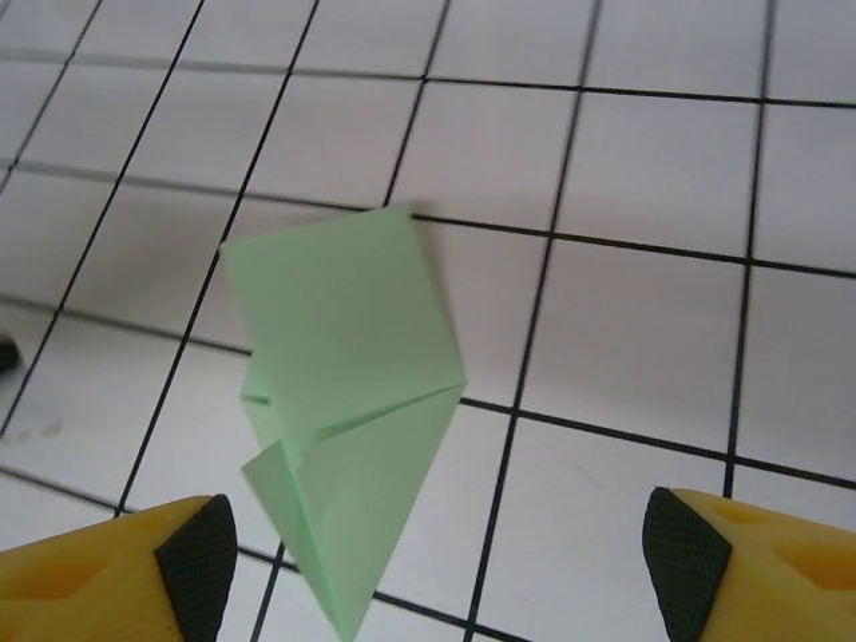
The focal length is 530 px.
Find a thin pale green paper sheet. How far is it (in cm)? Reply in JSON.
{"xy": [355, 384], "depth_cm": 28.5}
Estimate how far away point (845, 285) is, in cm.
25.4
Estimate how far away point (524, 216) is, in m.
0.299
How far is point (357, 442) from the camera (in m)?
0.276
